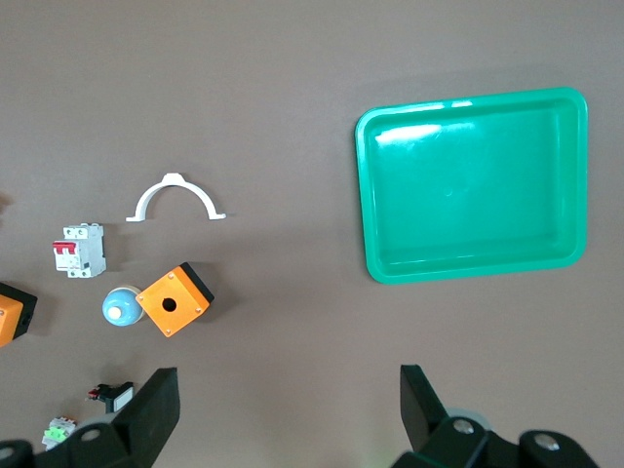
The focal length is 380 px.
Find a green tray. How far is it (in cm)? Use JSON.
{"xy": [473, 182], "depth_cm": 57.8}
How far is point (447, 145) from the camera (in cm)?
57.0
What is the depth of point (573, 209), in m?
0.561
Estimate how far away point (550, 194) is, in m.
0.578
